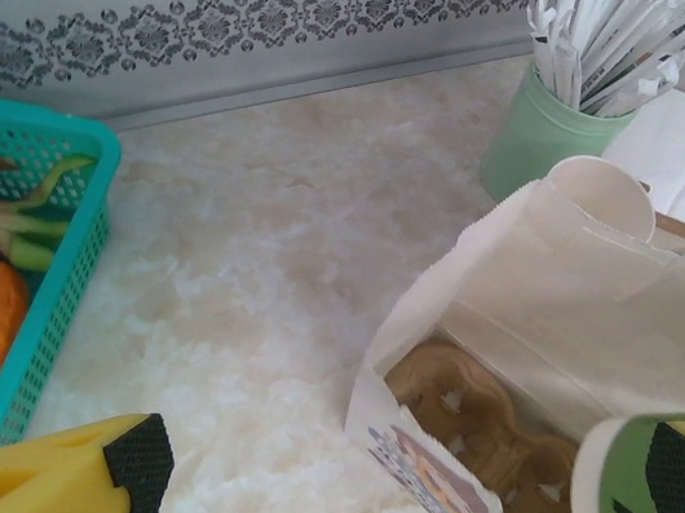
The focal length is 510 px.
Which way should the camera pan to push the basket seen at (39, 136) out of the frame as quickly as possible: right or left?
Options: left | right
Answer:
right
Which side of the photo is the paper bag seen at (596, 327) not on, left or right?
Options: left | right
Answer:
left
